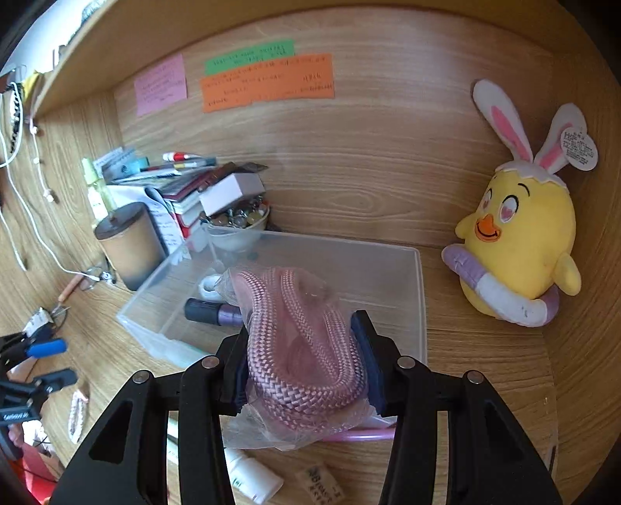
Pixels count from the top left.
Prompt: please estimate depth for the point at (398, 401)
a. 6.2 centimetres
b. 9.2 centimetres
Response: a

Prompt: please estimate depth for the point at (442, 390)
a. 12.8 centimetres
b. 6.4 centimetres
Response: b

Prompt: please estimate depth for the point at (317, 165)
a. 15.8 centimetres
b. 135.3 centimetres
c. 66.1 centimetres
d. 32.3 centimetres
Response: d

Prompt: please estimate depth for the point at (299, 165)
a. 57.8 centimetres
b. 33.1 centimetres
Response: b

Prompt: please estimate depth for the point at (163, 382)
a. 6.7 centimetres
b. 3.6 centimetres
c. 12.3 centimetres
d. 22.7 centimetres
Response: a

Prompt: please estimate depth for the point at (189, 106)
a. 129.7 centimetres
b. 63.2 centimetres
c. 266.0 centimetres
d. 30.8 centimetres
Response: d

